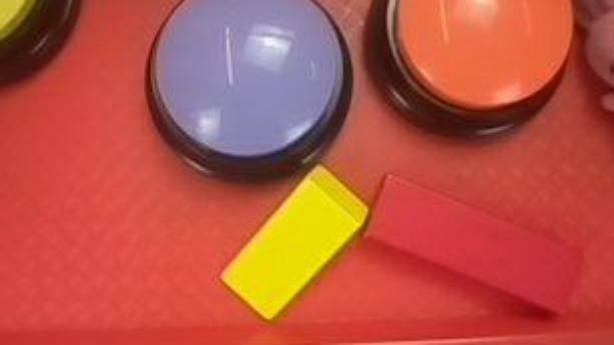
From where this photo was taken, how far away is the tray?
A) 97.2cm
B) 28.3cm
C) 15.3cm
D) 52.4cm
B
Jaw opening for the red block?
A) 2.7cm
B) 0.7cm
C) 1.4cm
D) 0.4cm
A
How long do you think the red block is?
A) 29.8cm
B) 16.5cm
C) 9.1cm
C
